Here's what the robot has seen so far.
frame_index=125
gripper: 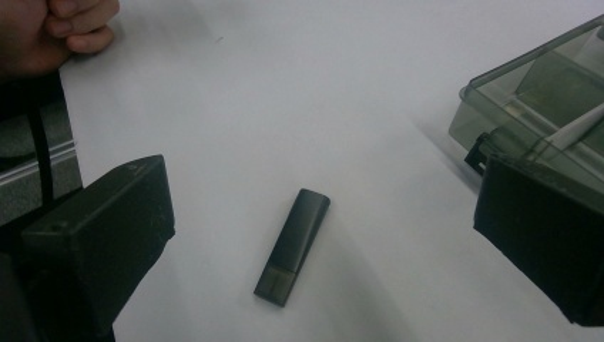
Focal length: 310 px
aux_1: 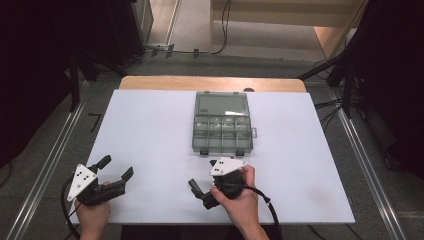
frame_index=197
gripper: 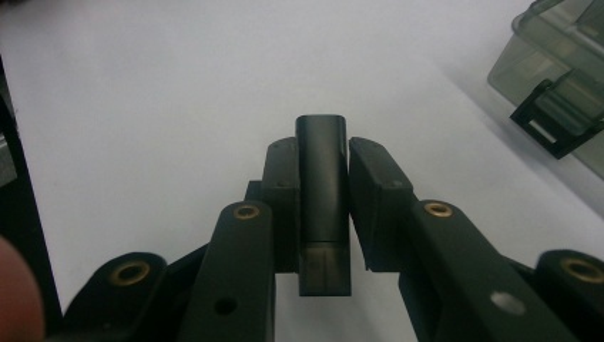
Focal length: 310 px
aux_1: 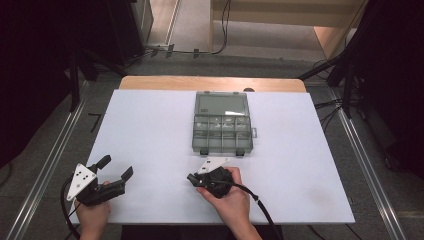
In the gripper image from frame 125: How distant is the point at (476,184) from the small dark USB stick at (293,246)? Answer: Approx. 112 mm
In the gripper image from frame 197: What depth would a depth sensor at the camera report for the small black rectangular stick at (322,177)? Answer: Approx. 97 mm
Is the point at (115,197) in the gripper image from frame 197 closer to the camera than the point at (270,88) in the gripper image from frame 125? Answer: Yes
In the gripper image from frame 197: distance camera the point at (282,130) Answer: Approx. 153 mm
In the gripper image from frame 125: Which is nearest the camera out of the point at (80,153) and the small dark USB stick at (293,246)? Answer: The small dark USB stick at (293,246)
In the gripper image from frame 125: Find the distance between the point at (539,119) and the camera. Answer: Approx. 201 mm
